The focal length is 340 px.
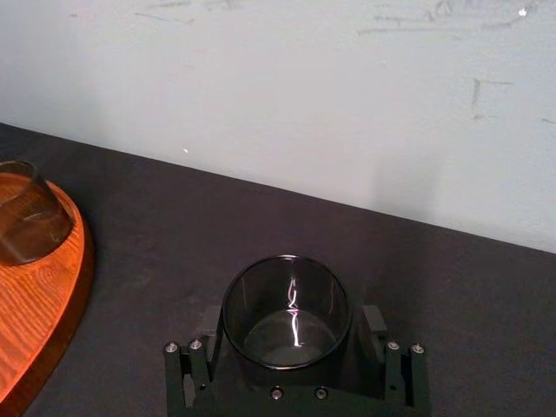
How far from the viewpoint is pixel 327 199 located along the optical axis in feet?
1.095

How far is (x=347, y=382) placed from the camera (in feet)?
0.667

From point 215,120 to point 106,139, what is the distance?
0.173 metres

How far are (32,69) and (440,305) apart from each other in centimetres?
48.3

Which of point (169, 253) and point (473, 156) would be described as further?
point (169, 253)

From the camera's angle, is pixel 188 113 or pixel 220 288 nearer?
pixel 220 288

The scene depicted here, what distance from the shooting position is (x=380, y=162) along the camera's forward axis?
288 mm

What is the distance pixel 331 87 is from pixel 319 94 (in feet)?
0.039

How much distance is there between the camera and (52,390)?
212 mm

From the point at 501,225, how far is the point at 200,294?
0.250 m

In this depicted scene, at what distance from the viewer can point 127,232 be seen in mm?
312

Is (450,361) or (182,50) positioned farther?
(182,50)

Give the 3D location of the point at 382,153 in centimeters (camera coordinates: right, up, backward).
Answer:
(8.5, 5.0, -28.2)

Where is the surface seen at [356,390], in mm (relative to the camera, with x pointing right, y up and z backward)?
(46, -105, -202)

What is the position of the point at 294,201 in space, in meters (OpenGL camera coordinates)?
(0.014, 0.012, -0.331)

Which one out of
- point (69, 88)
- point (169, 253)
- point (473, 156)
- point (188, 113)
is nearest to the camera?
point (473, 156)

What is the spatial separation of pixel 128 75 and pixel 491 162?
333 millimetres

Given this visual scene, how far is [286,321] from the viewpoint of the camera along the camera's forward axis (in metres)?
0.214

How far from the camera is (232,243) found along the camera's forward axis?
0.293m

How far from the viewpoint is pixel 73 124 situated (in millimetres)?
425

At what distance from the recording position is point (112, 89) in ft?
1.171

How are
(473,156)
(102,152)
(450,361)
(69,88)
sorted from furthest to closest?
(102,152), (69,88), (473,156), (450,361)

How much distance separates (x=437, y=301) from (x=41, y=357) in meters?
0.266
